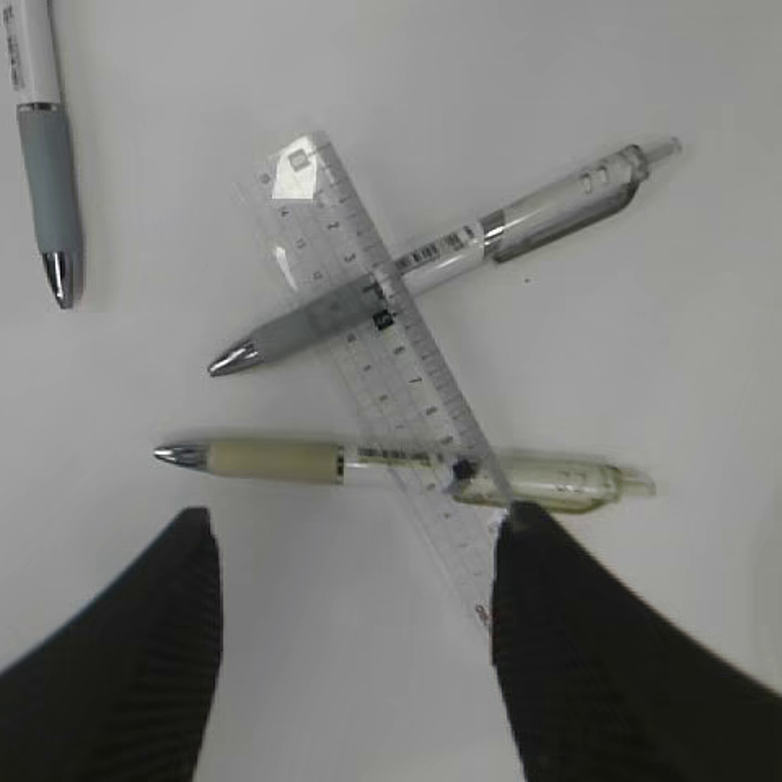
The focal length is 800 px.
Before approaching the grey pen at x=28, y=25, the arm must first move 0.084 m to the left and 0.066 m up.
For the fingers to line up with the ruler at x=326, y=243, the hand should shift 0.005 m to the left.
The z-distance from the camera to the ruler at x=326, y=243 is 0.233 m.
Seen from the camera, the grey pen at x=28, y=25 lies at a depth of 0.215 m.
